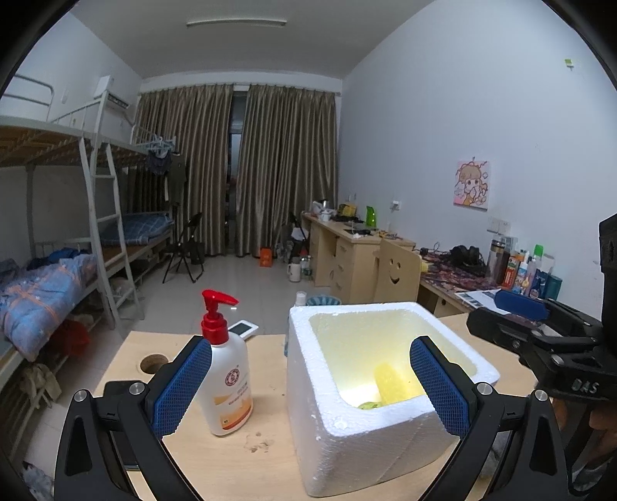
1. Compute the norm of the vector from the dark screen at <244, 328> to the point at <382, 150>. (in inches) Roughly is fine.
93 inches
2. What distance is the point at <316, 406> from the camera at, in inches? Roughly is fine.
5 inches
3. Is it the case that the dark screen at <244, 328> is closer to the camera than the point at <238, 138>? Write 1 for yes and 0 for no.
1
